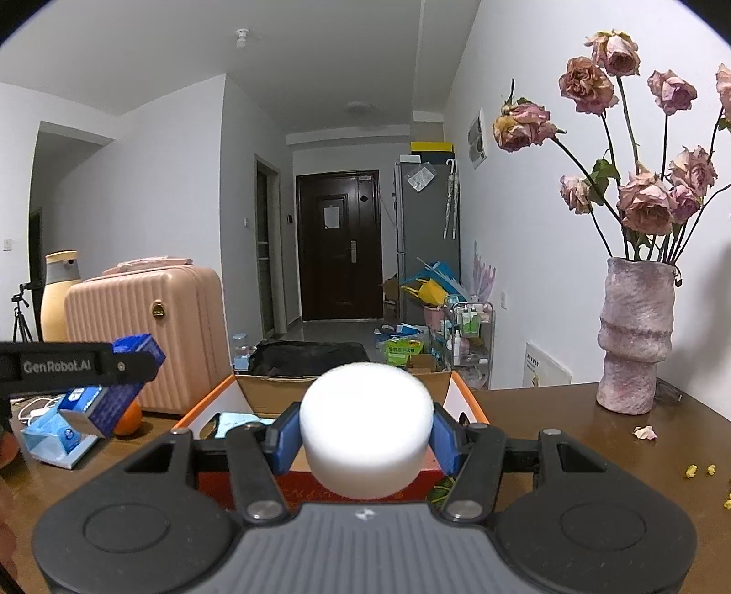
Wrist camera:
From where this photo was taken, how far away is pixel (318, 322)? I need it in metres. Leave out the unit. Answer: 4.970
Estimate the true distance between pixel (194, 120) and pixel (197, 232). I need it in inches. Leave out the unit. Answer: 41.7
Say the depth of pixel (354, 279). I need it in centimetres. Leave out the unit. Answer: 481.4
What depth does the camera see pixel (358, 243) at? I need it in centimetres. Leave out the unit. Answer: 470.1
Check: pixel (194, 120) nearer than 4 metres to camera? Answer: yes
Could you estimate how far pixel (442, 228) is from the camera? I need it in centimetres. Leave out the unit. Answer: 287.3
